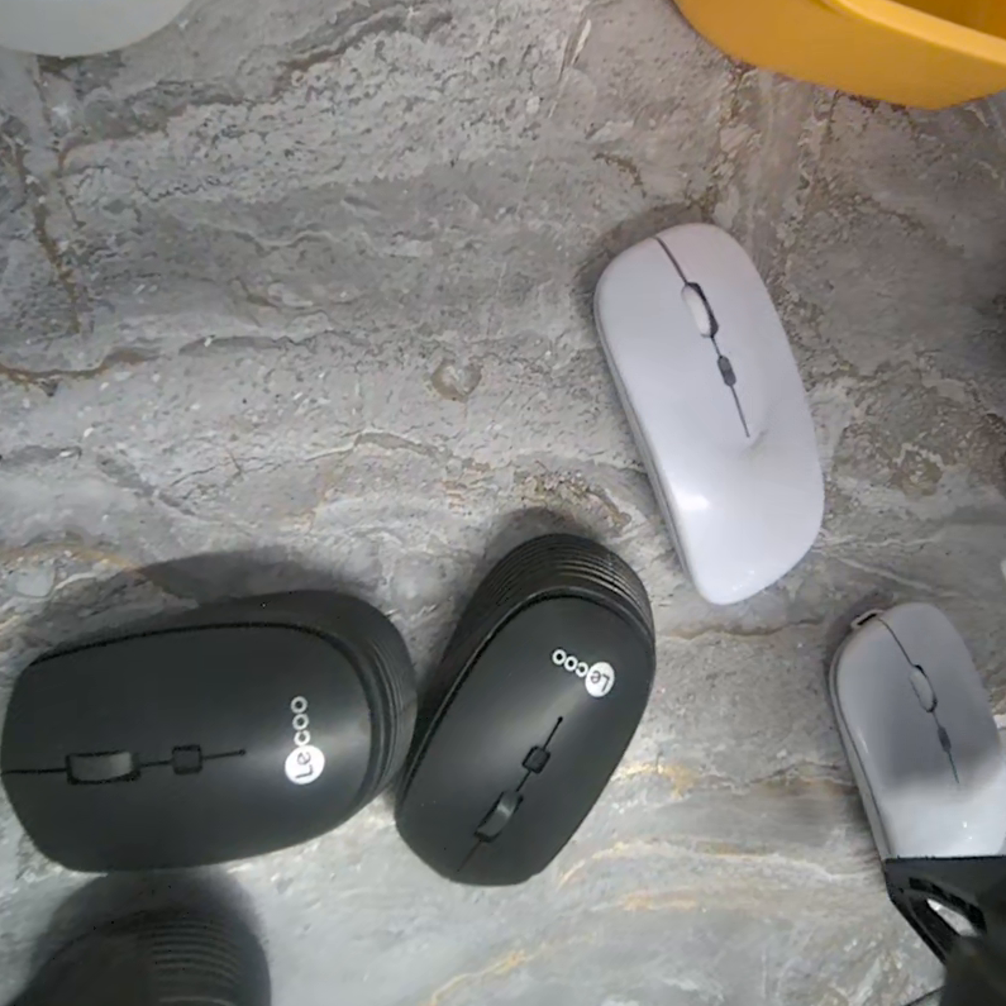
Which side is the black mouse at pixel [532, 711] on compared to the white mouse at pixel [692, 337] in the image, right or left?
left
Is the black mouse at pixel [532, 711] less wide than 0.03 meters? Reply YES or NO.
NO
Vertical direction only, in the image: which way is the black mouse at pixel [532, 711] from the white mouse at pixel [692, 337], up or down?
down
